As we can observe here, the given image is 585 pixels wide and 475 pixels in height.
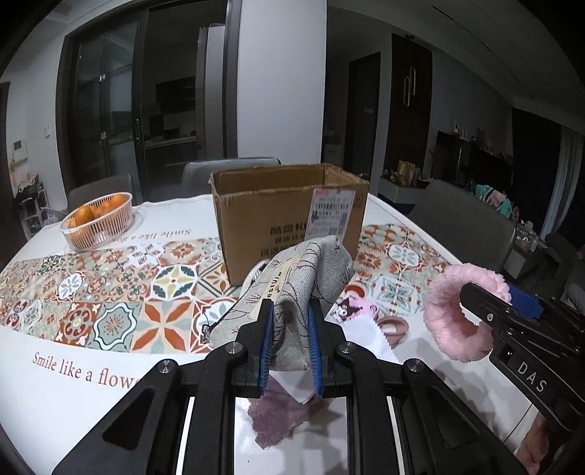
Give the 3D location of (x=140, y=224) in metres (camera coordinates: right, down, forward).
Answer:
(-0.413, -0.066, 0.524)

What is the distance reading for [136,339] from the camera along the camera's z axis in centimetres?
23.7

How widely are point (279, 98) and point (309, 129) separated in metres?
0.303

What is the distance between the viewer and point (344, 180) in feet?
1.261

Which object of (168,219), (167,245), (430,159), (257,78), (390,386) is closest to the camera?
(390,386)

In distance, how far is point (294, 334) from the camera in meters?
0.111

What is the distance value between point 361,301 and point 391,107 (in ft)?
8.600

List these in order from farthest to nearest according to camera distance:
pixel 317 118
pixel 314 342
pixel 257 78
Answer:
pixel 317 118 → pixel 257 78 → pixel 314 342

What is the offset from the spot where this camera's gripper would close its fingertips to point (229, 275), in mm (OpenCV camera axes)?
(-90, 6, 196)

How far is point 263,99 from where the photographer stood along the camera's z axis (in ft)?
3.980

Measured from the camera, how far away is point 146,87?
2.275 meters

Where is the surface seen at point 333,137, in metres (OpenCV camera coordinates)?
(0.733, -1.867, 3.423)

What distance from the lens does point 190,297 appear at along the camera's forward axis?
318 millimetres

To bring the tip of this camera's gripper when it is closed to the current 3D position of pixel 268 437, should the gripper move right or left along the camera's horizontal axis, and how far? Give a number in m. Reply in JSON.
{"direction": "left", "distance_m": 0.020}

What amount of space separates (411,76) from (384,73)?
342 mm

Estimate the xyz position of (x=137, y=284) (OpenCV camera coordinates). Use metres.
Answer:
(-0.270, 0.064, 0.329)

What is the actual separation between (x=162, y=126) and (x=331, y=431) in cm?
396.2

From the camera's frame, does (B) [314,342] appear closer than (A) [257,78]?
Yes

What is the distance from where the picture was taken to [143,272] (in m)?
0.358

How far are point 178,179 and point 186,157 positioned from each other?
0.366m

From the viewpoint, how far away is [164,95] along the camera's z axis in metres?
2.468

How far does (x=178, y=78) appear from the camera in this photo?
235.0 centimetres

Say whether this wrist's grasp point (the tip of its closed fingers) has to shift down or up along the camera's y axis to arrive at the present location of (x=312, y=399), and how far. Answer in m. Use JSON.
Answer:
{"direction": "down", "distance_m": 0.110}

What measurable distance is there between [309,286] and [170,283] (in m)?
0.314

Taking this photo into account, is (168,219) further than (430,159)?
No

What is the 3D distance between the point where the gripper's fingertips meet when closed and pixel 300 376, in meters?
0.100
